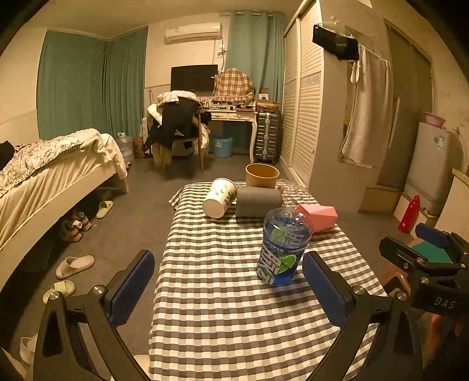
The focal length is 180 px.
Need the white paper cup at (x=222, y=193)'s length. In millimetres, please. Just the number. 101
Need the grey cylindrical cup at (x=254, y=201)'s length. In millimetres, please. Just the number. 102
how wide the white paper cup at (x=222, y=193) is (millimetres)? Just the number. 57
